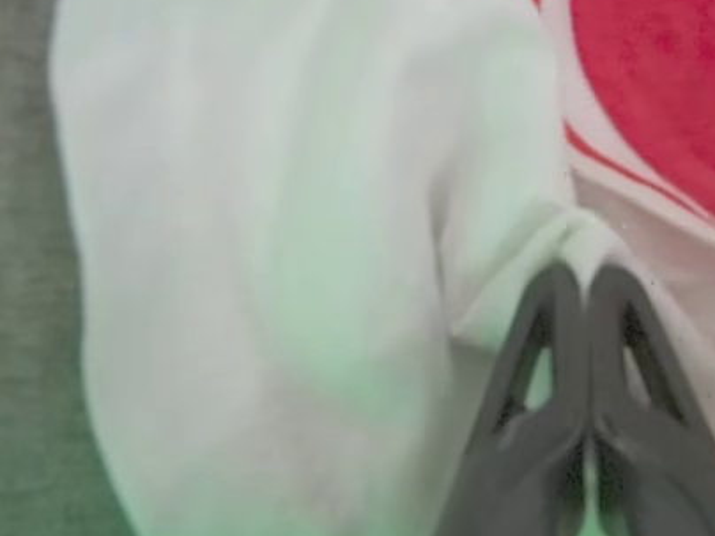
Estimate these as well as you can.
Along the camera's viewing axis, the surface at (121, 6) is 3.8 inches out.
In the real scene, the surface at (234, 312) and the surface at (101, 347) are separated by 0.5 inches, point to point.
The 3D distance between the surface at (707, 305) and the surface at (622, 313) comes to 1.5 inches.
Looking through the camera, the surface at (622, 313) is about 3.4 inches away.
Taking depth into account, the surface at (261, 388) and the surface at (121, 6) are 1.6 inches apart.
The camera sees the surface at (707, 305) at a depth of 4.6 inches.
